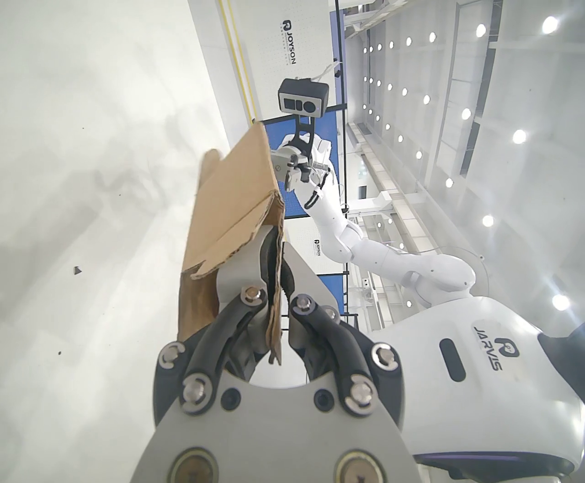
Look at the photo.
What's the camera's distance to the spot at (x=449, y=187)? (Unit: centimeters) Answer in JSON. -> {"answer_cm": 477.6}
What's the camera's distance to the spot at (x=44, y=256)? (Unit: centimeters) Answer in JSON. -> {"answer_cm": 18.5}
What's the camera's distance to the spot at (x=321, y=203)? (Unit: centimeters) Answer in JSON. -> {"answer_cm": 46.6}
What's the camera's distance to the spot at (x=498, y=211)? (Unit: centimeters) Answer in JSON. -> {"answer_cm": 370.3}
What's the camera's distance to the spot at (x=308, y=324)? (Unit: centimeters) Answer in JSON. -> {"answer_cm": 8.3}
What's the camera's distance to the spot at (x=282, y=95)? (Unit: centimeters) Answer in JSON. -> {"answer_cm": 29.7}
